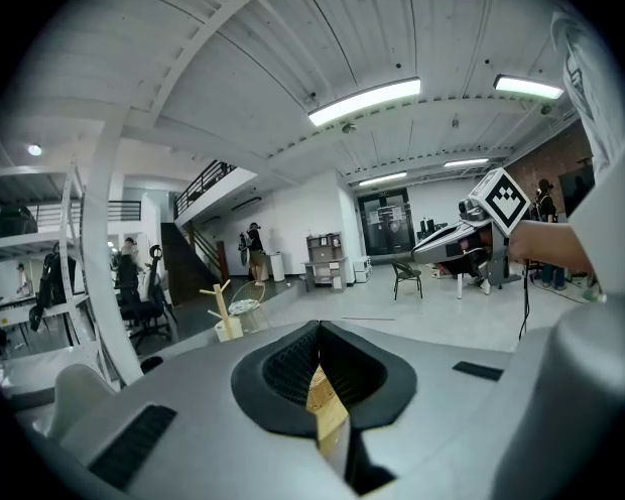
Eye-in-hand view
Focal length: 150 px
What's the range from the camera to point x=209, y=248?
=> About 420.7 centimeters
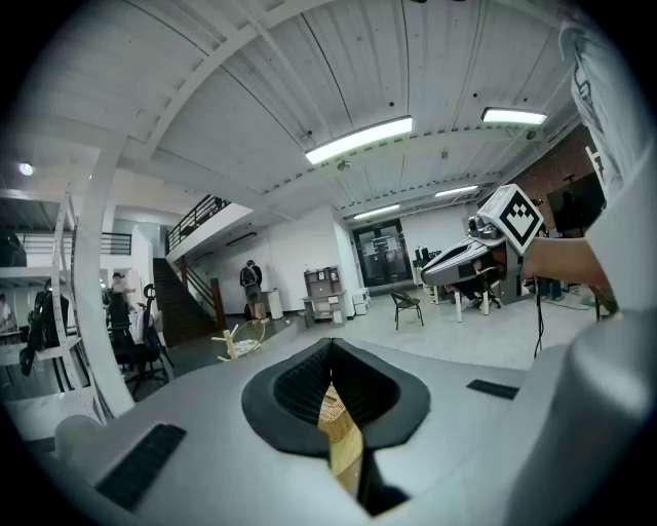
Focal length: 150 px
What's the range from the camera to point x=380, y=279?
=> About 550.5 centimeters
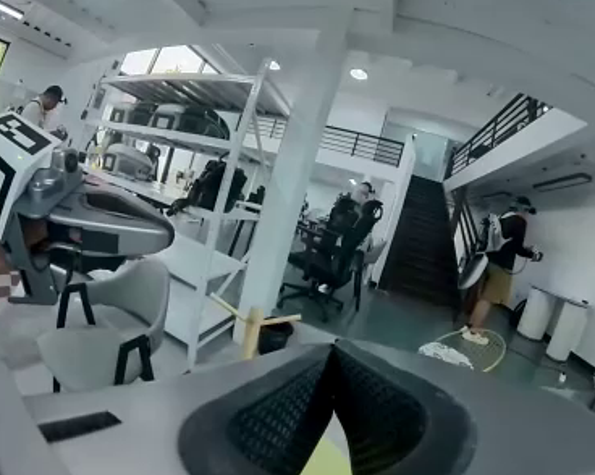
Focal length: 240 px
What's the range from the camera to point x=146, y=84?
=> About 176.5 centimeters
